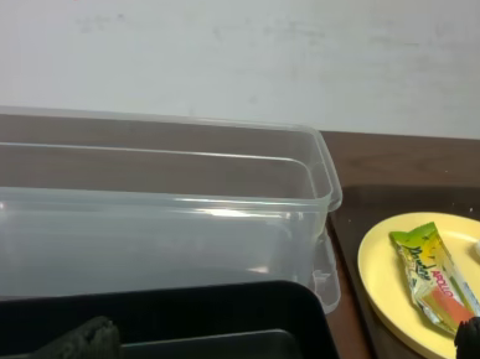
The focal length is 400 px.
sideways move needed to align with the snack wrapper located at x=443, y=297?
a) right 12.4 centimeters
b) left 12.4 centimeters
=> a)
Which way must you shift to be aligned with the yellow plate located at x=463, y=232: left or right?
a) left
b) right
=> b)
What is the remaining forward travel for the fingers to reach the snack wrapper located at x=443, y=297?
a) 18.2 centimeters
b) 9.5 centimeters
=> a)
Approach-axis distance from fingertips to the yellow plate, please.
a) 10.8 centimeters
b) 17.3 centimeters
c) 27.6 centimeters
=> c)
